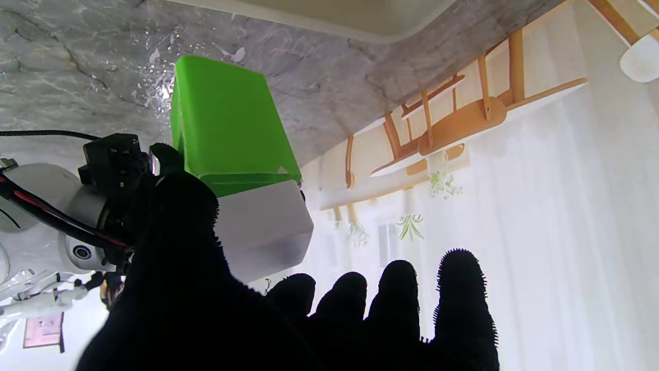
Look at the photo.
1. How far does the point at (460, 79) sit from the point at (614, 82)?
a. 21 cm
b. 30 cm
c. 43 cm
a.
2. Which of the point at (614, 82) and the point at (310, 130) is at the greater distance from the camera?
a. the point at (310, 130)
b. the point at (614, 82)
a.
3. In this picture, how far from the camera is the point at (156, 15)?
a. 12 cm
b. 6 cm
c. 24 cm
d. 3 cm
c.
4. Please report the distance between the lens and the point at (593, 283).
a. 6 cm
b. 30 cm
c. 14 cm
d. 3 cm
b.
